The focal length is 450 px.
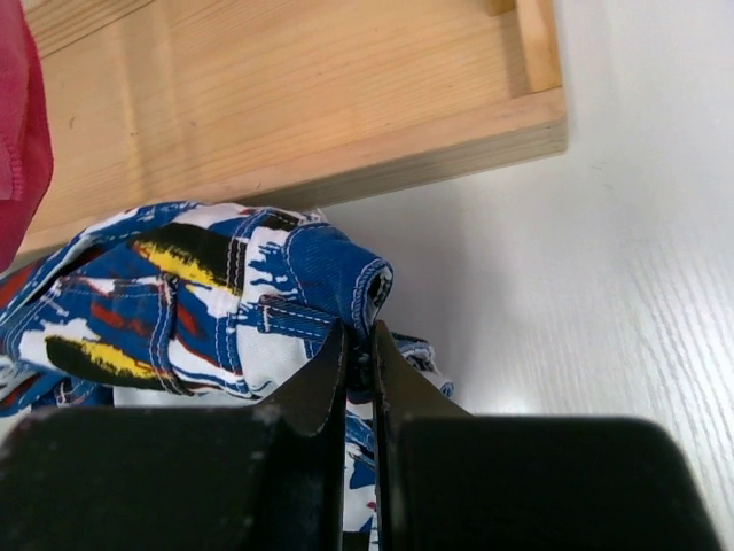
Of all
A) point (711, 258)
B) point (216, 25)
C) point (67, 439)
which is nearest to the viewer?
point (67, 439)

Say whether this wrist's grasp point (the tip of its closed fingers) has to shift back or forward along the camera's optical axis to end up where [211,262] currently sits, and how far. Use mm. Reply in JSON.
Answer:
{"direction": "forward", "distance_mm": 33}

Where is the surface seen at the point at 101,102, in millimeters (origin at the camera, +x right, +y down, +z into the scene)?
(-252, -162, 419)

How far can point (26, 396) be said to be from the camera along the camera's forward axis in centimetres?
34.0

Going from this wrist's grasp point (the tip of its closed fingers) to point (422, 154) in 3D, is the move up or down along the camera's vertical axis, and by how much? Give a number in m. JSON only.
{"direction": "up", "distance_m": 0.082}

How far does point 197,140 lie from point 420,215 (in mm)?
202

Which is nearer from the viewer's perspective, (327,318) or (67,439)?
(67,439)

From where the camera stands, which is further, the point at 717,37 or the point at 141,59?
the point at 141,59

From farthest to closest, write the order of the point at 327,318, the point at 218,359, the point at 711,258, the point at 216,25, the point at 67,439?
1. the point at 216,25
2. the point at 711,258
3. the point at 218,359
4. the point at 327,318
5. the point at 67,439

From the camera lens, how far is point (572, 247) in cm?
25.0

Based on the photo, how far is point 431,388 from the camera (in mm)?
92

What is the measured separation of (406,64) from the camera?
0.294 meters

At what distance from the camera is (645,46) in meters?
0.242

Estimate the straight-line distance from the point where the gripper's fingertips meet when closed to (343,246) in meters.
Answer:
0.028

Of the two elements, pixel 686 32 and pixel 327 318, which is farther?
pixel 686 32

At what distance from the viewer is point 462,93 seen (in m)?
0.277

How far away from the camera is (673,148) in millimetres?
234

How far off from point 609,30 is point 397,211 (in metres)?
0.158

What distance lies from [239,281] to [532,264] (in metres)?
0.169

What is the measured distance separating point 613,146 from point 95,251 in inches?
11.49

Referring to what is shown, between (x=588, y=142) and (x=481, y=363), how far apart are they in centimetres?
14.0

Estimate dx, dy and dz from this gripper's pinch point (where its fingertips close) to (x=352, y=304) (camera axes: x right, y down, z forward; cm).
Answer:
(-0.2, -0.9, -1.3)

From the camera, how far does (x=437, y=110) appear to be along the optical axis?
283 millimetres

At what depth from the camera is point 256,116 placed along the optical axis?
1.120ft

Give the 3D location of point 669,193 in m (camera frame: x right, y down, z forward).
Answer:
(0.158, -0.043, 0.233)

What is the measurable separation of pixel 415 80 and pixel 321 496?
276mm

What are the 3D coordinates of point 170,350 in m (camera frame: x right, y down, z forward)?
(-0.085, 0.033, 0.192)
